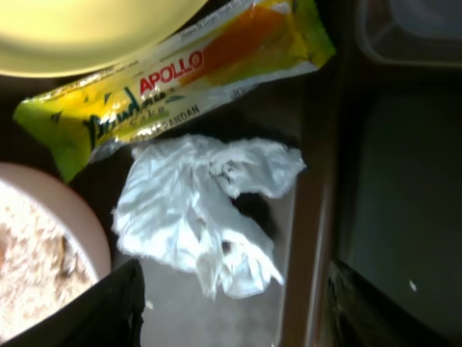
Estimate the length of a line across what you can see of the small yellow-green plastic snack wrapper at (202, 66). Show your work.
Physical size ~ 13.5 cm
Edge pixels: (39, 140), (318, 15)
Size in the image = sqrt((318 - 39)**2 + (140 - 15)**2) = 306 px
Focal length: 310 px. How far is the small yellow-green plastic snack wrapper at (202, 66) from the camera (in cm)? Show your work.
Depth = focal length * physical size / size in the image = 310 * 13.5 / 306 = 13.7 cm
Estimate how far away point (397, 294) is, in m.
0.18
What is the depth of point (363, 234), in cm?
17.2
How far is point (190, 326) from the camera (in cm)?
17.9
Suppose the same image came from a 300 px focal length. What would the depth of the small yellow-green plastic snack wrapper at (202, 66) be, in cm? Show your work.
Depth = focal length * physical size / size in the image = 300 * 13.5 / 306 = 13.2 cm
